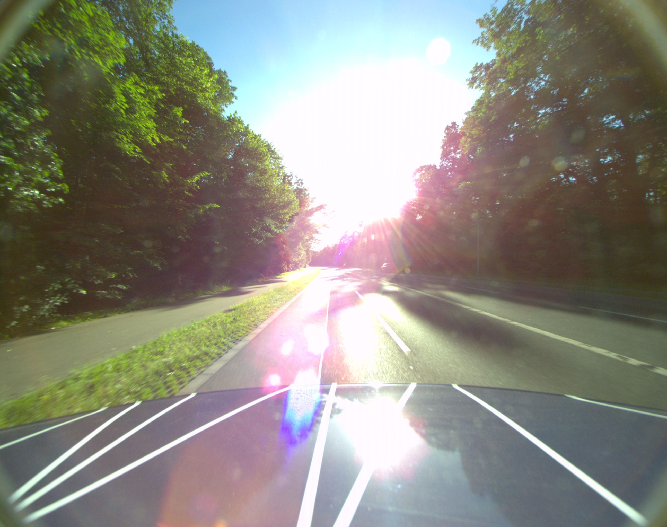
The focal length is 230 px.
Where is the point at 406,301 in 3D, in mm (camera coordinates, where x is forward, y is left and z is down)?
(9757, -3002, 1458)

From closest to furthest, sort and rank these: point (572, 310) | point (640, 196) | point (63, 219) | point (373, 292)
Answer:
point (572, 310), point (63, 219), point (373, 292), point (640, 196)

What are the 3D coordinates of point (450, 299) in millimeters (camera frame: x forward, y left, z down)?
(9806, -4830, 1399)

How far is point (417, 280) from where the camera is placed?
2000 centimetres

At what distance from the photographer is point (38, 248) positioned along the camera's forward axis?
5849 mm

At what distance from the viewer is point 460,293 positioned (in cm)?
1138

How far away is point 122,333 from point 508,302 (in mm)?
12120

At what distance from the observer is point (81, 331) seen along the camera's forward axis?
621 cm

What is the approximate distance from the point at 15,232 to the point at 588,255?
2501 cm

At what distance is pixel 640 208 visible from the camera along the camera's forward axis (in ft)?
48.9

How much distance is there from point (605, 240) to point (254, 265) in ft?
92.7

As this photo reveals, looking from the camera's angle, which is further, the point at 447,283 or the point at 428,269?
the point at 428,269

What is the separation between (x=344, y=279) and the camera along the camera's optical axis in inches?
972

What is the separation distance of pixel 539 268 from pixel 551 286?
7.48 meters

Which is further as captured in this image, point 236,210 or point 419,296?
point 236,210

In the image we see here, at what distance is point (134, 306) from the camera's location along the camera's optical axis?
920 cm

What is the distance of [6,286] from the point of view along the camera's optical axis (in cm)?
528

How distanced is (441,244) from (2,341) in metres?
37.7

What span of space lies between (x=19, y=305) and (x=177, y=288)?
7.10m

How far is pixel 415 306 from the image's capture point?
848 centimetres

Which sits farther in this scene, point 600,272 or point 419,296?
point 600,272

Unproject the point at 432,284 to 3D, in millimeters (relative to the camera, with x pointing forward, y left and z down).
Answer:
(15913, -6650, 1252)

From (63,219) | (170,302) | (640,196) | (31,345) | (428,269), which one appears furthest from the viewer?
(428,269)
